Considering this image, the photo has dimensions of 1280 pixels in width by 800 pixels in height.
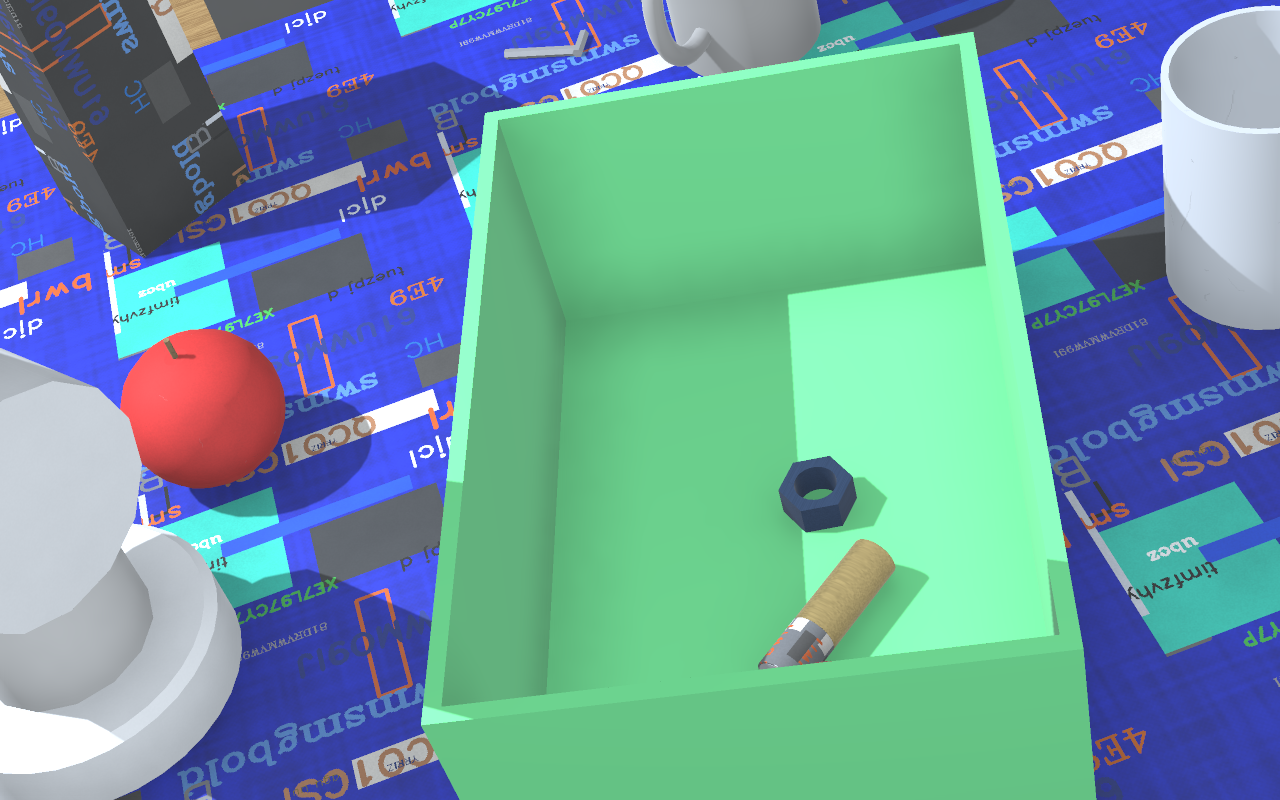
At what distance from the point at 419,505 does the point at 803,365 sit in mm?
173

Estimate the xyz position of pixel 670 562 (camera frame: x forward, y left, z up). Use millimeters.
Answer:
(773, -12, -64)

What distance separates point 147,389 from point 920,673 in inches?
15.34

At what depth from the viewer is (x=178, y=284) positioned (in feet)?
3.164

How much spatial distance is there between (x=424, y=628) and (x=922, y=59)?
0.301 m

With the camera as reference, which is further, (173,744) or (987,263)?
(987,263)

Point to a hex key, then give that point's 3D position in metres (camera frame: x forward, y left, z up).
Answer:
(550, 50), at (1.025, 0.047, 0.183)

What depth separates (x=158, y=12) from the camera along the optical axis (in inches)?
36.64

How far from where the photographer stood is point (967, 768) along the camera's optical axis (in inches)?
24.10

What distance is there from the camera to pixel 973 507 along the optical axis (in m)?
0.760

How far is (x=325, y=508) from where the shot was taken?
0.838 m

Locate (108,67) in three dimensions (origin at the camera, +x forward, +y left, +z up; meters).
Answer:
(0.924, 0.251, 0.157)

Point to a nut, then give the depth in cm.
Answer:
[813,480], 77.9 cm

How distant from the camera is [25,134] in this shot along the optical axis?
1.084 metres

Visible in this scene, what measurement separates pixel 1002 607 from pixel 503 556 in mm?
186

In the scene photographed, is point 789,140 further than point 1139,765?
Yes

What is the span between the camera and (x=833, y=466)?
771mm

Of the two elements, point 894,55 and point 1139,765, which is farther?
point 894,55

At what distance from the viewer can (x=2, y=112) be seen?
2.722 meters
